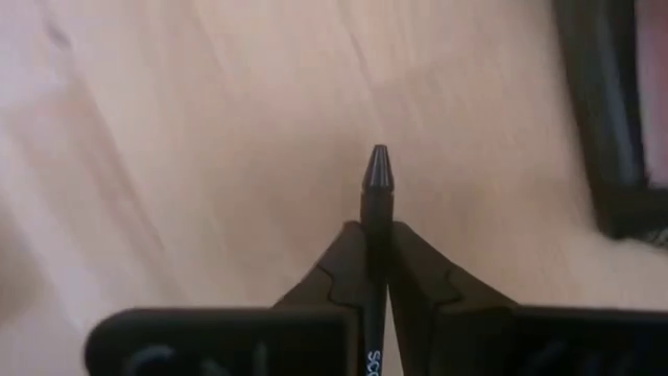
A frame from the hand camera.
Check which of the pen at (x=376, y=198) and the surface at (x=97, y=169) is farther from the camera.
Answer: The surface at (x=97, y=169).
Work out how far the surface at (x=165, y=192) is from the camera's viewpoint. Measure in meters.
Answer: About 0.120 meters.
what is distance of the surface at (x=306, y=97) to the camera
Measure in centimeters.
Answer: About 11.8 centimeters.
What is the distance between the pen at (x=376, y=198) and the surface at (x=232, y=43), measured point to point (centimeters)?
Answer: About 7.4 centimeters.
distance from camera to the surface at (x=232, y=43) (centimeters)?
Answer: About 11.5 centimeters.
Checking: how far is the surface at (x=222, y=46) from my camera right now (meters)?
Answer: About 0.115 meters.
